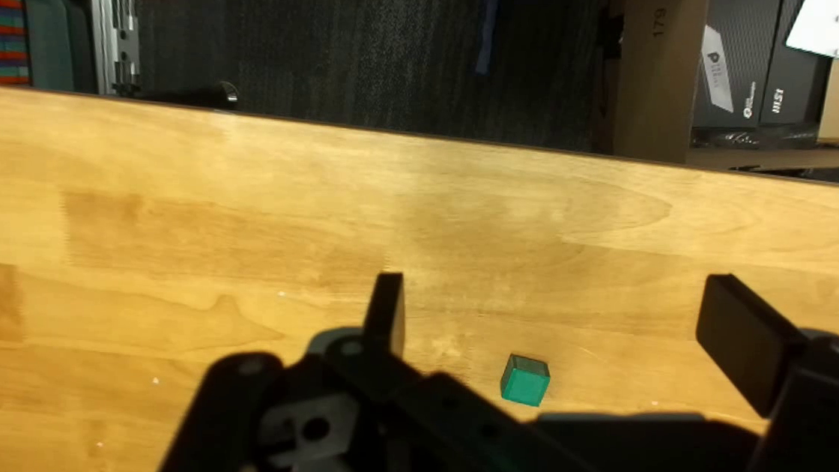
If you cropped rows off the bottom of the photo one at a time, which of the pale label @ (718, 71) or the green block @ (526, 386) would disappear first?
the green block

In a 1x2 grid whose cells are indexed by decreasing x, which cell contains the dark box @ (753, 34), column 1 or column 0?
column 0

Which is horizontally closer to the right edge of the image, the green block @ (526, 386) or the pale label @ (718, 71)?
the pale label

